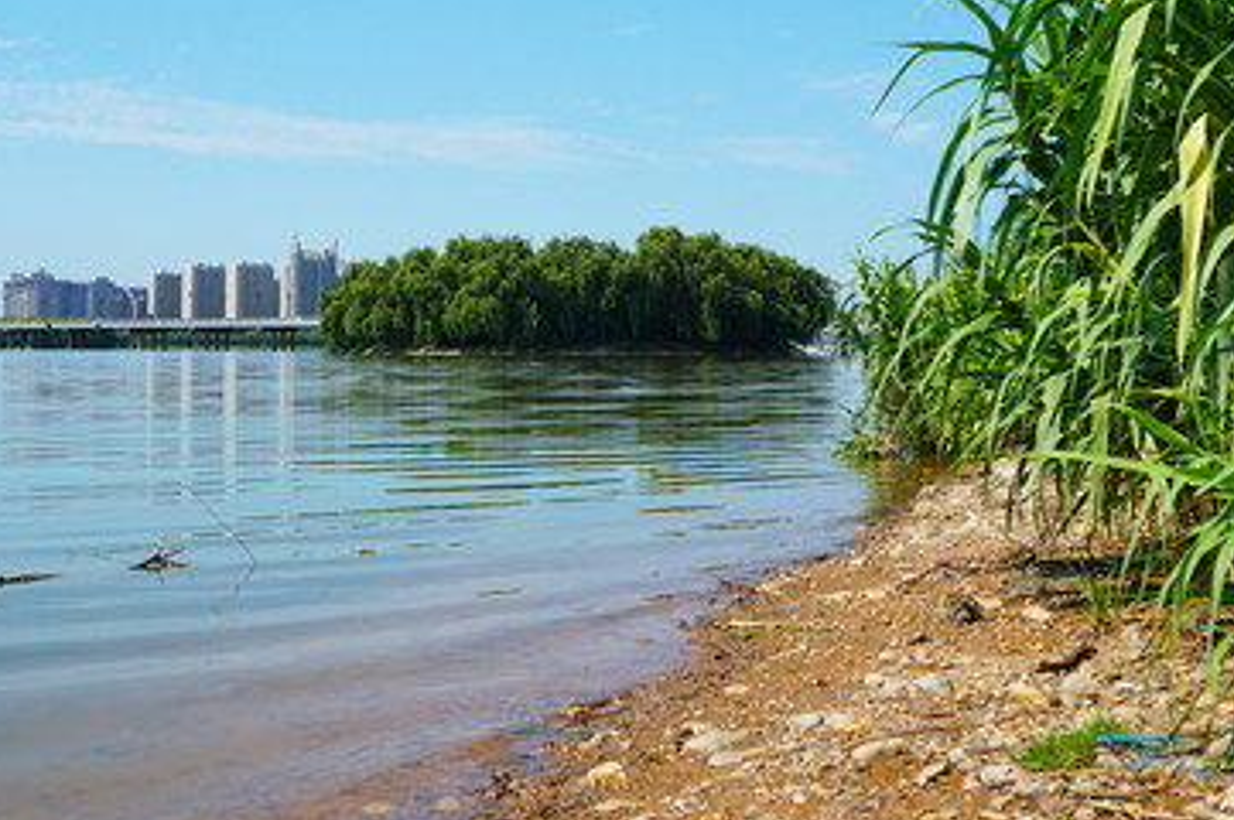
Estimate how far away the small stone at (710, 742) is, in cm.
544.3
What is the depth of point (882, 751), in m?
4.59
